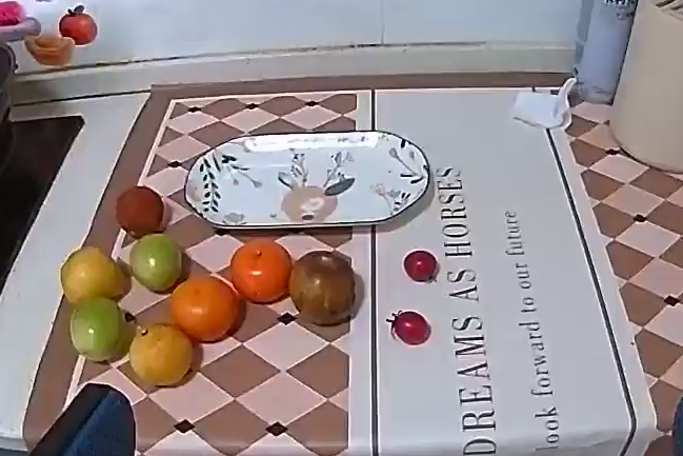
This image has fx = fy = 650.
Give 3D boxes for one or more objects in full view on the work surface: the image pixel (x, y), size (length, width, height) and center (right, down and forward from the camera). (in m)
1. yellow fruit: [159, 355]; [0.057, 0.037, 0.051]; [-0.162, 0.122, 0.576] m
2. green fruit: [99, 332]; [0.053, 0.048, 0.045]; [-0.233, 0.106, 0.602] m
3. orange fruit: [205, 308]; [0.062, 0.044, 0.047]; [-0.128, 0.085, 0.612] m
4. brown round fruit: [322, 283]; [0.055, 0.046, 0.055]; [-0.017, 0.064, 0.616] m
5. yellow fruit: [88, 273]; [0.067, 0.043, 0.054]; [-0.259, 0.059, 0.646] m
6. orange fruit: [260, 270]; [0.058, 0.045, 0.046]; [-0.078, 0.049, 0.643] m

